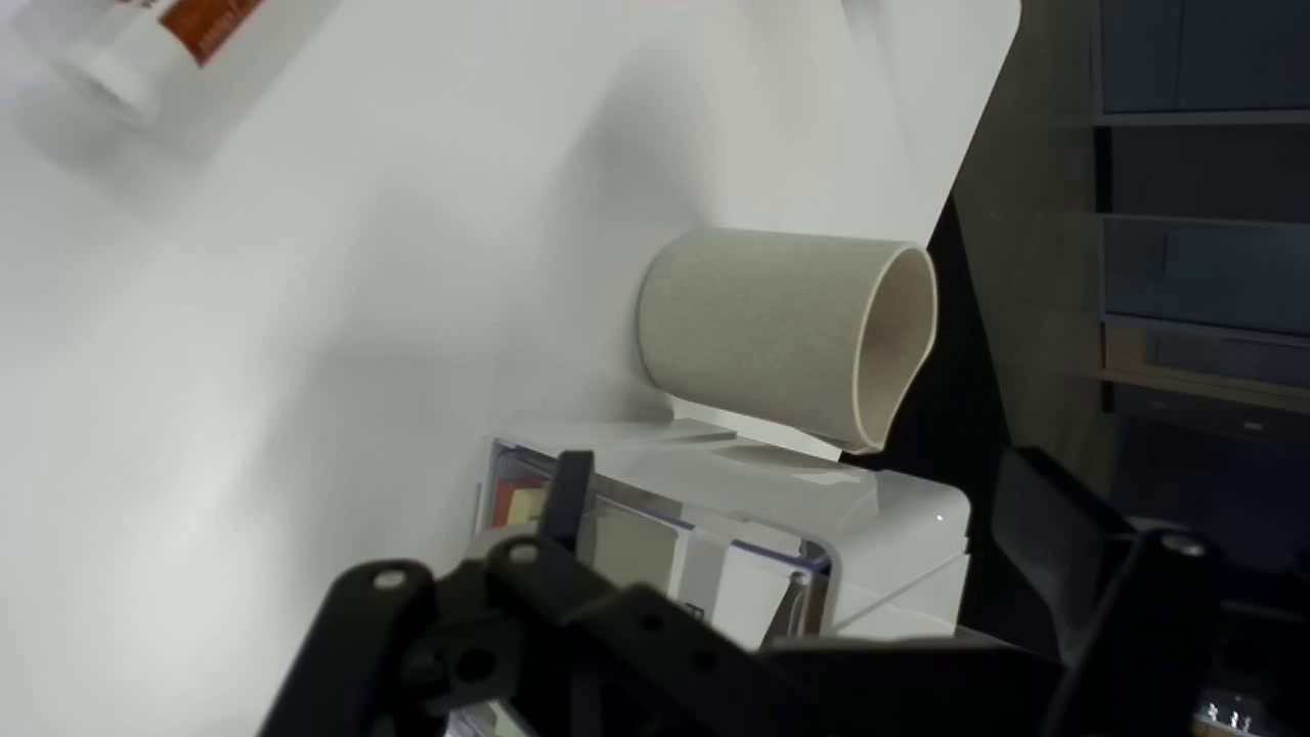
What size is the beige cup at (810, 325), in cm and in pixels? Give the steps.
Physical span: about 12.2 cm
Opposite edges: (647, 273), (922, 361)
Span in the image = sqrt((922 - 647)^2 + (361 - 273)^2) = 289 px
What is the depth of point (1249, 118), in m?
3.60
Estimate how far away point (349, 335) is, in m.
0.22
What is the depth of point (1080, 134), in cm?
400.1
